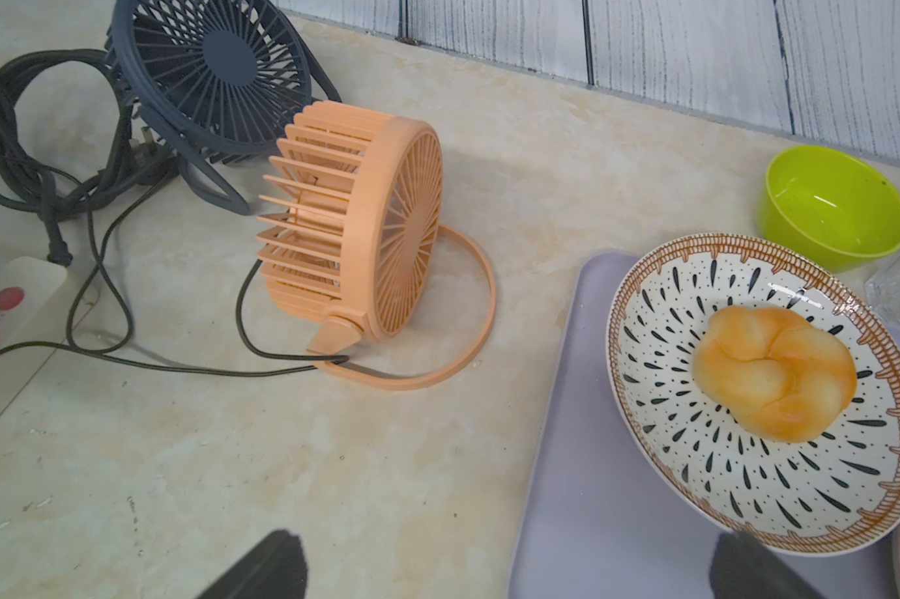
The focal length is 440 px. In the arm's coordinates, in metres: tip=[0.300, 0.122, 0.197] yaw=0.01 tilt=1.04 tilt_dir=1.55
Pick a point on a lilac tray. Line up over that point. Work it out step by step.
Lilac tray: at (595, 519)
Where the gripper would land: (495, 572)
Gap right in the picture ≈ 0.059 m
Gap up in the picture ≈ 0.026 m
Picture right, in the arm's axes = (cos(yaw), sin(yaw)) = (cos(0.01), sin(0.01)) = (1.000, 0.010)
Picture up, in the arm's axes = (-sin(yaw), cos(yaw)) = (-0.010, 1.000)
Move = gap right × picture right + gap up × picture up = 0.059 × (1.000, 0.010) + 0.026 × (-0.010, 1.000) = (0.059, 0.027) m
New position = tip + move = (0.300, 0.122) + (0.059, 0.027) = (0.359, 0.149) m
Length of the move = √(0.059² + 0.027²) = 0.065 m
Lined up before moving (within 0.02 m)? 0.065 ≥ 0.02, so no
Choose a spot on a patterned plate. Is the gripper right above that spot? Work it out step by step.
Patterned plate: at (737, 479)
Where the gripper would land: (495, 572)
Gap right in the picture ≈ 0.147 m
Gap up in the picture ≈ 0.047 m
Picture right, in the arm's axes = (cos(yaw), sin(yaw)) = (cos(0.01), sin(0.01)) = (1.000, 0.010)
Picture up, in the arm's axes = (-sin(yaw), cos(yaw)) = (-0.010, 1.000)
Move = gap right × picture right + gap up × picture up = 0.147 × (1.000, 0.010) + 0.047 × (-0.010, 1.000) = (0.147, 0.048) m
New position = tip + move = (0.300, 0.122) + (0.147, 0.048) = (0.447, 0.170) m
Length of the move = √(0.147² + 0.048²) = 0.155 m
Lined up (within 0.02 m)? 0.155 ≥ 0.02, so no
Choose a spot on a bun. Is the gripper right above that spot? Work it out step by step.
Bun: at (771, 372)
Where the gripper would land: (495, 572)
Gap right in the picture ≈ 0.169 m
Gap up in the picture ≈ 0.100 m
Picture right, in the arm's axes = (cos(yaw), sin(yaw)) = (cos(0.01), sin(0.01)) = (1.000, 0.010)
Picture up, in the arm's axes = (-sin(yaw), cos(yaw)) = (-0.010, 1.000)
Move = gap right × picture right + gap up × picture up = 0.169 × (1.000, 0.010) + 0.100 × (-0.010, 1.000) = (0.168, 0.102) m
New position = tip + move = (0.300, 0.122) + (0.168, 0.102) = (0.468, 0.224) m
Length of the move = √(0.168² + 0.102²) = 0.197 m
Lined up (within 0.02 m)? 0.197 ≥ 0.02, so no
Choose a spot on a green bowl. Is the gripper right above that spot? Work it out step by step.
Green bowl: at (833, 209)
Where the gripper would land: (495, 572)
Gap right in the picture ≈ 0.296 m
Gap up in the picture ≈ 0.260 m
Picture right, in the arm's axes = (cos(yaw), sin(yaw)) = (cos(0.01), sin(0.01)) = (1.000, 0.010)
Picture up, in the arm's axes = (-sin(yaw), cos(yaw)) = (-0.010, 1.000)
Move = gap right × picture right + gap up × picture up = 0.296 × (1.000, 0.010) + 0.260 × (-0.010, 1.000) = (0.293, 0.263) m
New position = tip + move = (0.300, 0.122) + (0.293, 0.263) = (0.593, 0.385) m
Length of the move = √(0.293² + 0.263²) = 0.394 m
Lined up (within 0.02 m)? 0.394 ≥ 0.02, so no
